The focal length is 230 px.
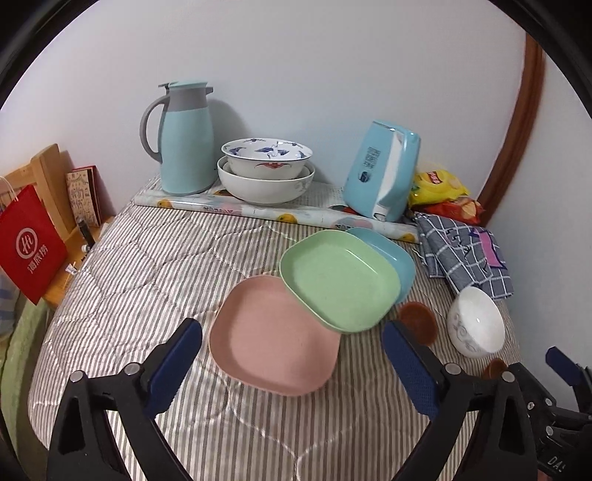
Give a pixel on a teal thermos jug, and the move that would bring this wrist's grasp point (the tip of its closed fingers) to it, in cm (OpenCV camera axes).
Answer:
(184,144), offset (-20.9, -25.4, 23.6)

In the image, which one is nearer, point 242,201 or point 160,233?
point 160,233

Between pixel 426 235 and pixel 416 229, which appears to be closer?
pixel 426 235

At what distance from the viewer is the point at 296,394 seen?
8.04 inches

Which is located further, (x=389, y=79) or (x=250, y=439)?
(x=389, y=79)

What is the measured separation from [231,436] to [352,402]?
0.14 meters

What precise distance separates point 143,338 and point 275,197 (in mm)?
308

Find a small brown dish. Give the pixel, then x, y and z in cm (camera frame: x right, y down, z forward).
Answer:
(418, 318), at (18.6, 9.0, 29.0)

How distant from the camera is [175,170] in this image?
1.297 ft

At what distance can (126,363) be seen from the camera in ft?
0.67

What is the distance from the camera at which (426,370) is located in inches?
2.58

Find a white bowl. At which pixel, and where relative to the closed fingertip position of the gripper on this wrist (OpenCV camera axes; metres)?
[477, 322], offset (0.320, 0.077, 0.152)

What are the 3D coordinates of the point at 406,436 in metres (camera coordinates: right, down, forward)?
(0.140, 0.219, 0.187)

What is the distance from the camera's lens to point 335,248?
327 millimetres

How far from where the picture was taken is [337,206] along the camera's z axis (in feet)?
1.60

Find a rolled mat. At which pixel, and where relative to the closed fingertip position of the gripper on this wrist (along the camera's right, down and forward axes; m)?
(273,211), offset (-0.034, -0.118, 0.275)

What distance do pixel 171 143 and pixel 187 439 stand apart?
47.3cm

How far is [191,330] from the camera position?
94 millimetres

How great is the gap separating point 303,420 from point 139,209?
47.5cm

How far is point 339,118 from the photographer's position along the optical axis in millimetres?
444

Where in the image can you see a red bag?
(29, 244)

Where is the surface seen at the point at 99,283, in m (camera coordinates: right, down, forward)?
(-0.310, 0.042, 0.266)
